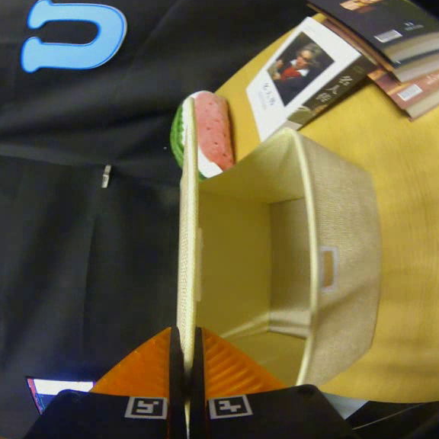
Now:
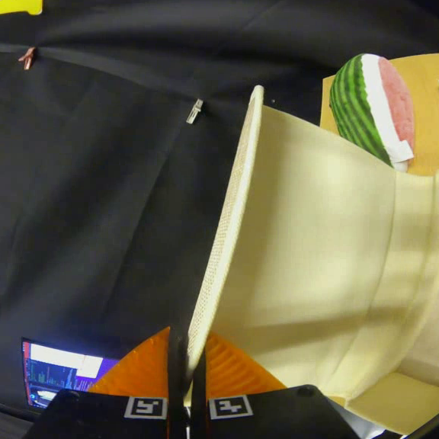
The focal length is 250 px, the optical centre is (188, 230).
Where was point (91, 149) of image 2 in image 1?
[37, 225]
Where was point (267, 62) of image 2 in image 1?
[146, 119]
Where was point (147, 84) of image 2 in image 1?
[64, 163]
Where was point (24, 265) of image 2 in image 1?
[11, 324]
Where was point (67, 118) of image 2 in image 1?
[13, 203]
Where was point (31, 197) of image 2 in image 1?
[3, 269]
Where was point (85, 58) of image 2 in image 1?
[13, 150]
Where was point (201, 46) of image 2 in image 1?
[91, 124]
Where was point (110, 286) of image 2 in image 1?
[82, 328]
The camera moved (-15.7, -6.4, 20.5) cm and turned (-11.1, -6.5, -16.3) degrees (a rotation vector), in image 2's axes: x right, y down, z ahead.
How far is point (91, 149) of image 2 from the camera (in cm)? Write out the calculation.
Same point in image 1: (37, 225)
Lens distortion: too large to triangulate
Estimated depth: about 74.4 cm
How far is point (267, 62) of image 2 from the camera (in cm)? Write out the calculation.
Same point in image 1: (146, 119)
Lens distortion: too large to triangulate
Estimated depth: about 56.8 cm
